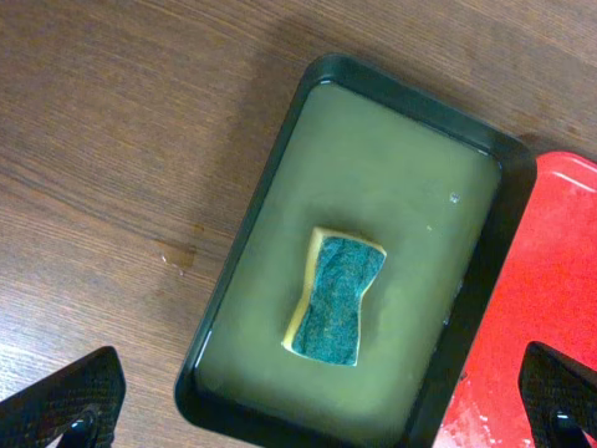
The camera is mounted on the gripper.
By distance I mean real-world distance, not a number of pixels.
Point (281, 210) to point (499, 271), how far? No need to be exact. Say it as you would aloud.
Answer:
seventeen centimetres
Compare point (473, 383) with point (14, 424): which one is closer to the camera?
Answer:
point (14, 424)
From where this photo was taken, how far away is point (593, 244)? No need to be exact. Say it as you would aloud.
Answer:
thirty-four centimetres
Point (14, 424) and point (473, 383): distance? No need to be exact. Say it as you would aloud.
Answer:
thirty-four centimetres
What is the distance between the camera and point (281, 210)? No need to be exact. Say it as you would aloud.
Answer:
thirty-one centimetres
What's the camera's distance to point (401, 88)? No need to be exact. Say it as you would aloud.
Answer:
twenty-nine centimetres
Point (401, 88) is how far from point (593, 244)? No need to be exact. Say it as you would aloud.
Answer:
twenty-two centimetres
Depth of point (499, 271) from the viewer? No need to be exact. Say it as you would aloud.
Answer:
twenty-nine centimetres
